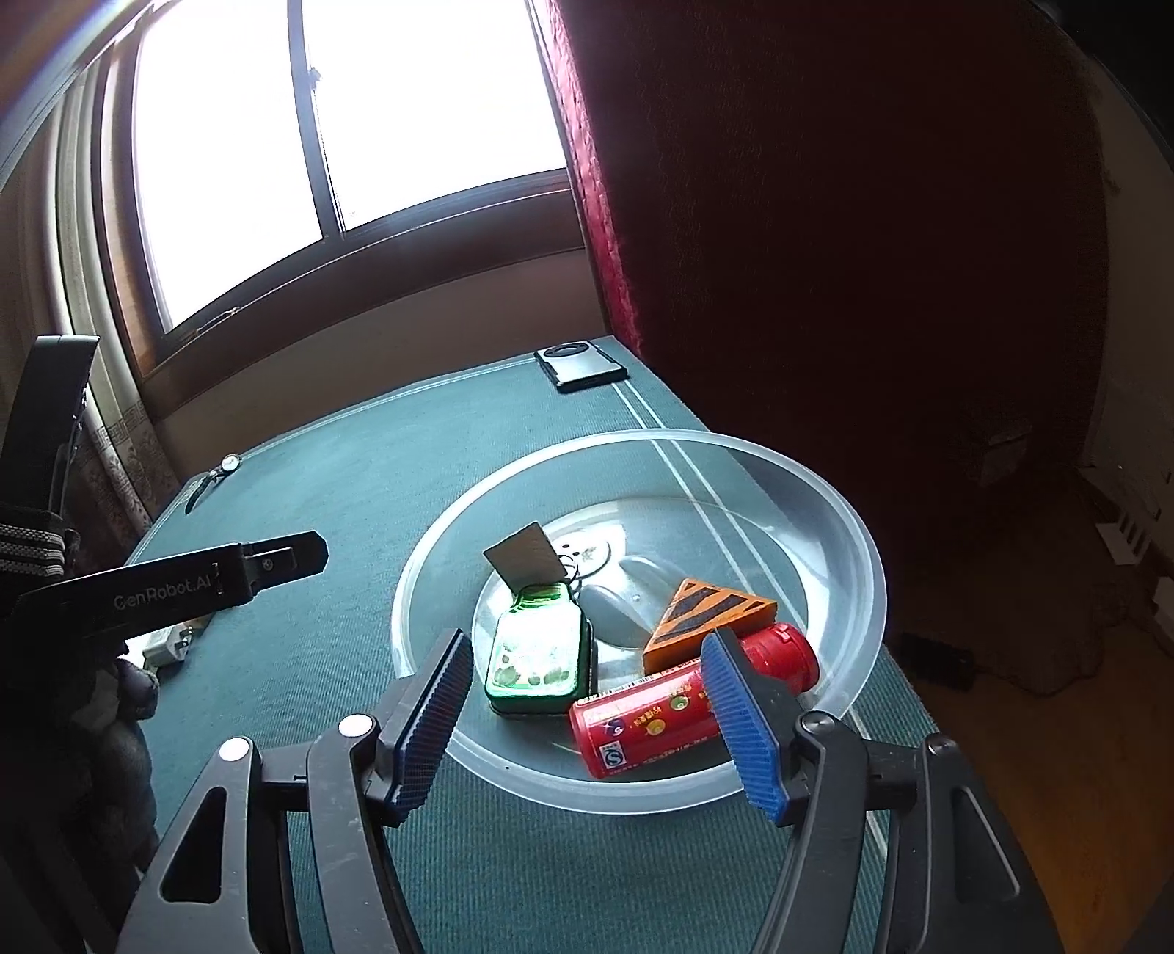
> Measured horizontally, which is nearer the right border of the photo: the wristwatch or the black phone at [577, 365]?
the black phone
> Suppose the green bottle at [544, 654] gets towed away from the wristwatch. Which side of the green bottle at [544, 654] is at the front, right or left?
right
